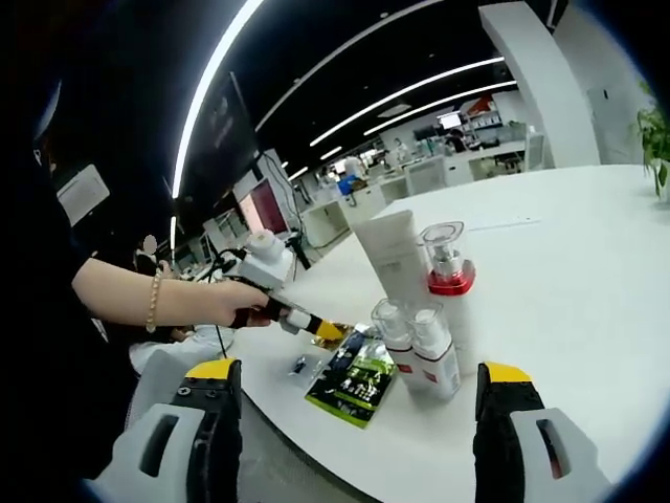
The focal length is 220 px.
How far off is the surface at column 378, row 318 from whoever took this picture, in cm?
about 18.3 centimeters
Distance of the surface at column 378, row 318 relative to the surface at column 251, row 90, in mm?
about 3786 millimeters
